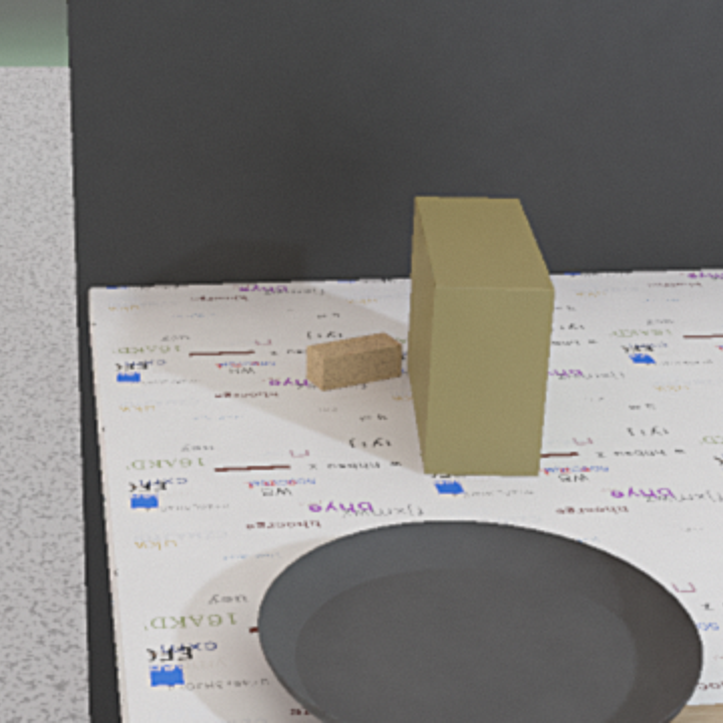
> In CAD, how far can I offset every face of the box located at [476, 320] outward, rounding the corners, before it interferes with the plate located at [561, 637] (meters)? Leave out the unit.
0.10
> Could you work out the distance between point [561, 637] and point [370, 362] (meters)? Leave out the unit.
0.34
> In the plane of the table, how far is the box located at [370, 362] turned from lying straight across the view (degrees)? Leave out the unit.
29
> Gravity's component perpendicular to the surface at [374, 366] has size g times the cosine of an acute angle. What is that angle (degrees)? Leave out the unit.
90
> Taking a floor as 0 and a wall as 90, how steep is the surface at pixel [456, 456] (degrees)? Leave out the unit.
90
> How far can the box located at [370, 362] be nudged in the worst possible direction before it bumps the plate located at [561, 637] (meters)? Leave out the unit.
0.23
